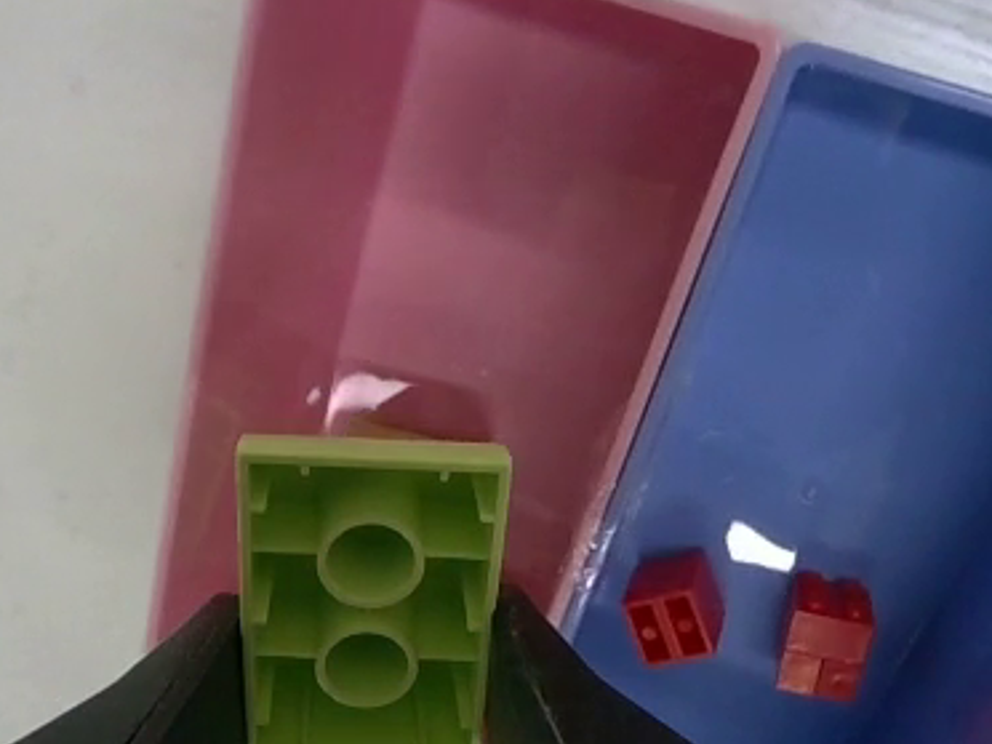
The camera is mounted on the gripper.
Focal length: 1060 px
Along the gripper's axis, how far is the pink container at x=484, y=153 ahead of the jaws, in cm? Number only. 10.9
lateral offset of the pink container from the gripper fingers, in cm? right by 2.1
